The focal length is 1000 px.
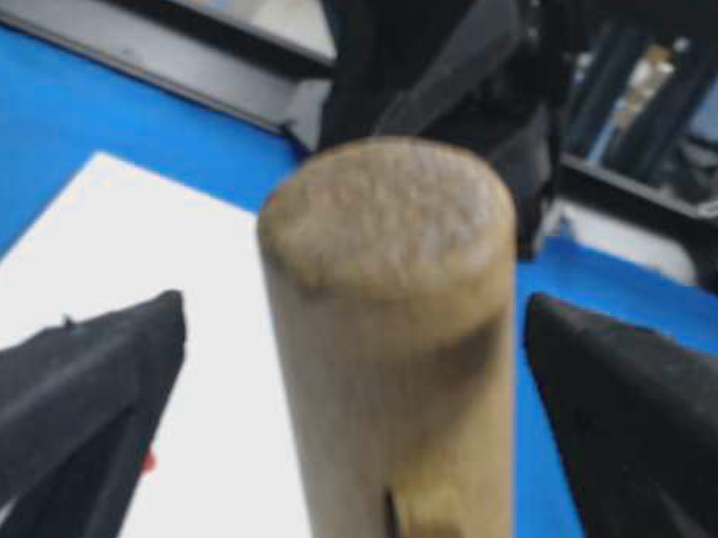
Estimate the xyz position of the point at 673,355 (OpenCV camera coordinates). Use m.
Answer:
(0.039, 0.011, 0.126)

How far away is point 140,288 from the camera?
541 mm

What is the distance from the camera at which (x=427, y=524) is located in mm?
156

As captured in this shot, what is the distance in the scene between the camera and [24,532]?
13.0 cm

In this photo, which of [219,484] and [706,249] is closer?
[219,484]

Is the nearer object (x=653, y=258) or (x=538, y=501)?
(x=538, y=501)

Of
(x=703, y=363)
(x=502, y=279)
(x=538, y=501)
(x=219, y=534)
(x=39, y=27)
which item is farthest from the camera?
(x=39, y=27)

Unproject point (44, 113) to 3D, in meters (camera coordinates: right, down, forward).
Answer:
(-0.206, -0.102, 0.650)

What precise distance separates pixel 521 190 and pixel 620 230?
0.568m

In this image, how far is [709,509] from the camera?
0.095 meters

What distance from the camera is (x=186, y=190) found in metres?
0.638

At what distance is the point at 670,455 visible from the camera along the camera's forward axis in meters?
0.105

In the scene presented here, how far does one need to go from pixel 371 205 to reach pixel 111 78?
2.008 ft

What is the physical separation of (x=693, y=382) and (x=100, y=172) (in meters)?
0.546

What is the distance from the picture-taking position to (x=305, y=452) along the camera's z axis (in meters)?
0.168

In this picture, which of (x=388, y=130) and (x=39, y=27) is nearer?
(x=388, y=130)

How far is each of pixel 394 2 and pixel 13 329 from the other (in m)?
0.293

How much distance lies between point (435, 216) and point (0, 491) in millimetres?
73

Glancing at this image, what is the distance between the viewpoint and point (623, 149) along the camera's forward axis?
189.4 cm

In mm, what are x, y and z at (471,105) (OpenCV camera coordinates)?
(33, -49, 297)

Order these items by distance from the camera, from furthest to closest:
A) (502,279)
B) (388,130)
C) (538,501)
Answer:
(538,501)
(388,130)
(502,279)

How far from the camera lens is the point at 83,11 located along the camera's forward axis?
2.571 feet

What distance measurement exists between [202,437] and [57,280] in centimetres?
13.6
